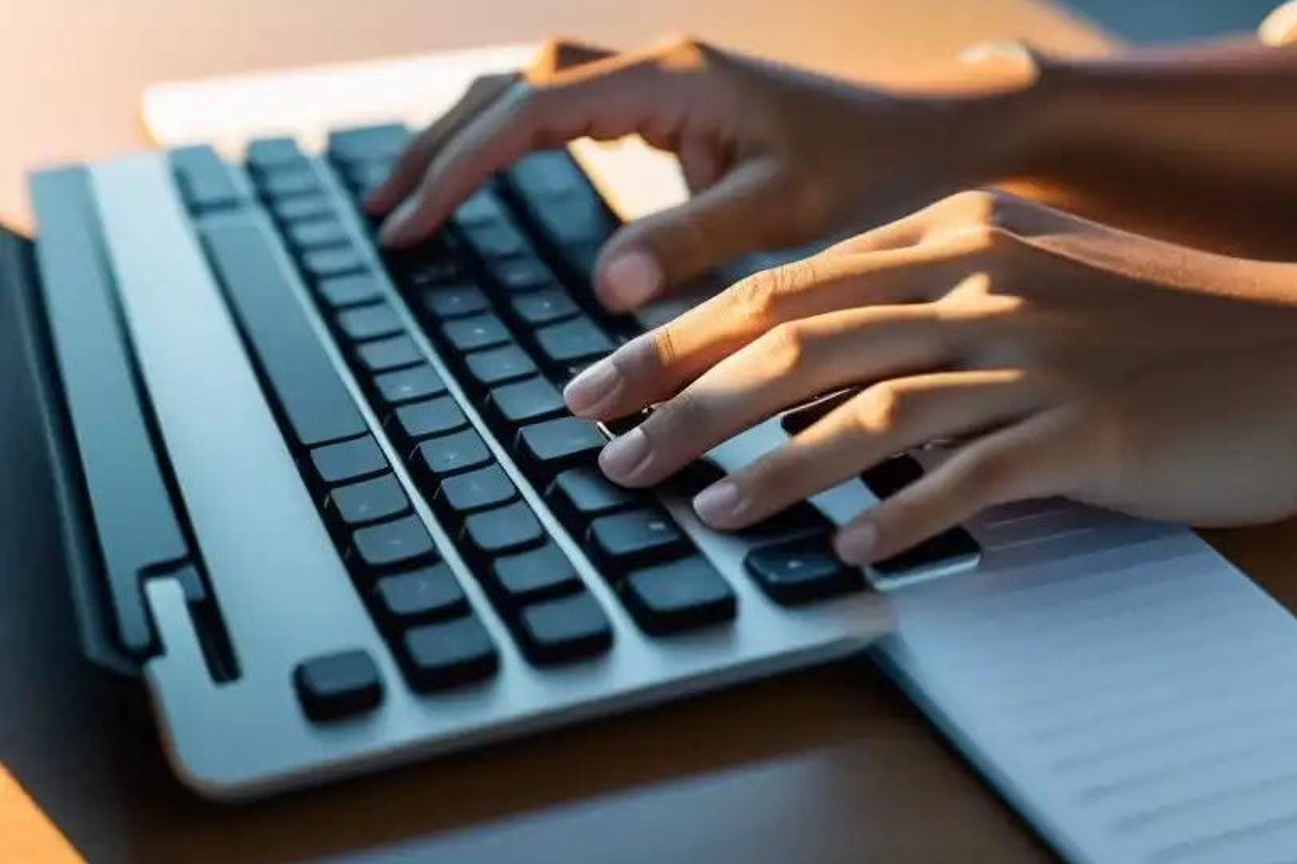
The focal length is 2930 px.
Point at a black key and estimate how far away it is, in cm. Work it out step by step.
Location: (279, 330)
Endpoints: (219, 213), (336, 440)
Size in the image = sqrt((336 - 219)^2 + (440 - 213)^2) = 255 px
True size ≈ 6.2 cm
Distance = focal length * true size / size in the image = 2930 * 6.2 / 255 = 71.2 cm
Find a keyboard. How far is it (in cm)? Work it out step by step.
Location: (392, 472)
Endpoints: (45, 316), (837, 656)
Size in the image = sqrt((837 - 45)^2 + (656 - 316)^2) = 862 px
True size ≈ 18.9 cm
Distance = focal length * true size / size in the image = 2930 * 18.9 / 862 = 64.2 cm
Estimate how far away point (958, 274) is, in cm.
69.4
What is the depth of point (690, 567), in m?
0.615
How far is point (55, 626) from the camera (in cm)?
62.7
